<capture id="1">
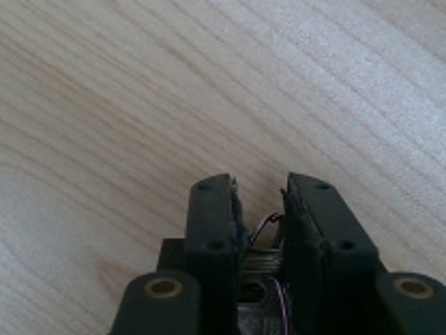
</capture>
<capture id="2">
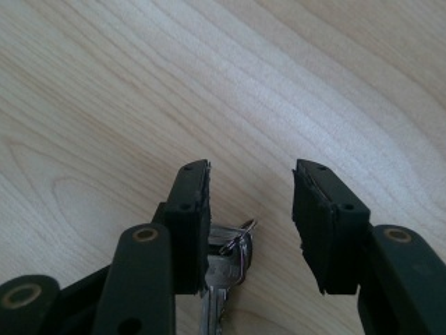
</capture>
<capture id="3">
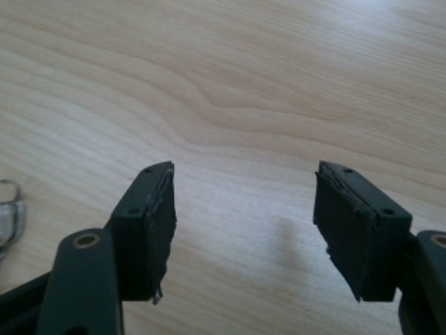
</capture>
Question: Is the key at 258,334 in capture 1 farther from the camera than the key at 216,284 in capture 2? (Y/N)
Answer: N

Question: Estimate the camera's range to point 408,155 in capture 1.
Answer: 0.115 m

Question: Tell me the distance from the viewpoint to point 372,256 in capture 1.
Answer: 0.072 m

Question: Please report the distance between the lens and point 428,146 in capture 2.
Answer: 0.132 m

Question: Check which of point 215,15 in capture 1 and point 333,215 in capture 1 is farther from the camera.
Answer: point 215,15 in capture 1

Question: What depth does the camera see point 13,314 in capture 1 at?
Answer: 0.125 m

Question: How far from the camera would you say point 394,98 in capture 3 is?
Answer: 0.161 m

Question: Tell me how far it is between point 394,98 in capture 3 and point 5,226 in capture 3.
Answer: 0.196 m

